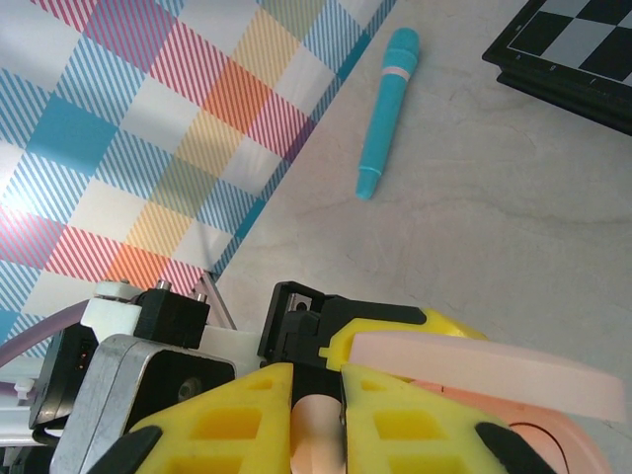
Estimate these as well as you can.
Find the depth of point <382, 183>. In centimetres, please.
49.9 centimetres.
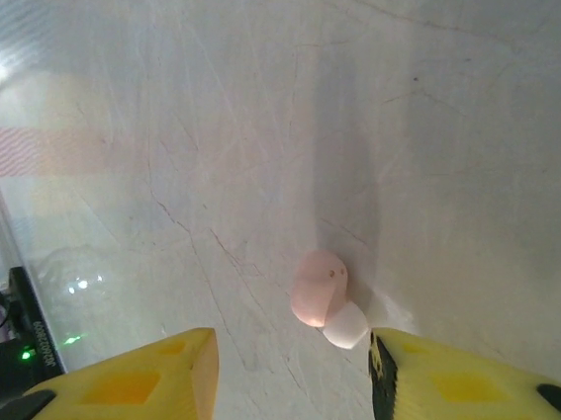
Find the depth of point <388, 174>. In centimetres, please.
9.9 centimetres.
